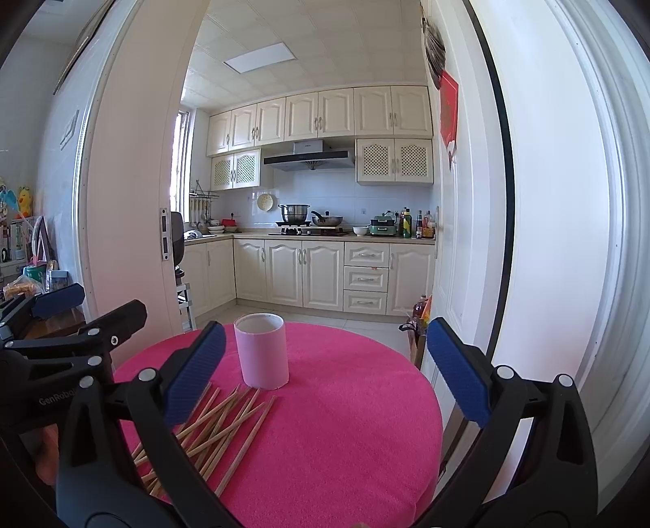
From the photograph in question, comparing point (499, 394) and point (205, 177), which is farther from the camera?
point (205, 177)

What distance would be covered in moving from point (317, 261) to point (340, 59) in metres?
1.889

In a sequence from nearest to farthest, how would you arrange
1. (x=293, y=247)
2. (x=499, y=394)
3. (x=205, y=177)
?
1. (x=499, y=394)
2. (x=293, y=247)
3. (x=205, y=177)

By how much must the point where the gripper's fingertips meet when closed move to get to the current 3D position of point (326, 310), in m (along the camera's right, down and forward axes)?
(0.000, 0.553, 2.301)

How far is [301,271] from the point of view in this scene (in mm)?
2441

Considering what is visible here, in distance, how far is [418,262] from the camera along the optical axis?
210.4 centimetres

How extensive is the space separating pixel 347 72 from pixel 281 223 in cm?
172.4

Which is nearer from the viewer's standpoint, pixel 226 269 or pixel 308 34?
pixel 308 34

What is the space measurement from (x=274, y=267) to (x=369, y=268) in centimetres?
95.6

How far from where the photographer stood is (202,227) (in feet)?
9.292

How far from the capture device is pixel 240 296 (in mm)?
2707

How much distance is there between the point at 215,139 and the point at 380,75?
6.837 feet

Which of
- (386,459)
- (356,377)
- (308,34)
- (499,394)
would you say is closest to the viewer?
(499,394)

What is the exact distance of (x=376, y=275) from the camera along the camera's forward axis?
2229 millimetres

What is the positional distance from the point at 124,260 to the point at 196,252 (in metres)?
1.770

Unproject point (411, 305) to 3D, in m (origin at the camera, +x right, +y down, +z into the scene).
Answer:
(0.773, 0.507, 2.169)

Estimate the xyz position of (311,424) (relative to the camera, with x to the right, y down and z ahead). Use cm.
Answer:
(-2.0, 23.4, 27.7)

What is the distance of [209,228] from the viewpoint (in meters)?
2.865

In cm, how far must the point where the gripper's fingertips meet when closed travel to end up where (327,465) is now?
22.0

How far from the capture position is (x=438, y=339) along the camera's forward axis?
0.098 m

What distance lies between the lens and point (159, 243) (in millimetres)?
566

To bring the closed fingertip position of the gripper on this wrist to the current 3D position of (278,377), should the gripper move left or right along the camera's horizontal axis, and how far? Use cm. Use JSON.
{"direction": "left", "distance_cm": 7.8}

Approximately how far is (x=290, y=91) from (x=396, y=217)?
1794 millimetres

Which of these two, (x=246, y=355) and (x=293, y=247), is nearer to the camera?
(x=246, y=355)

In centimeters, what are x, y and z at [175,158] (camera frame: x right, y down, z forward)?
(-179.5, -108.6, 244.4)

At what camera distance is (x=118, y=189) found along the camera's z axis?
0.417 meters

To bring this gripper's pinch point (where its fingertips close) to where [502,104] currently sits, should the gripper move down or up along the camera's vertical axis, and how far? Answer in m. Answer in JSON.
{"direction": "up", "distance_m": 0.332}
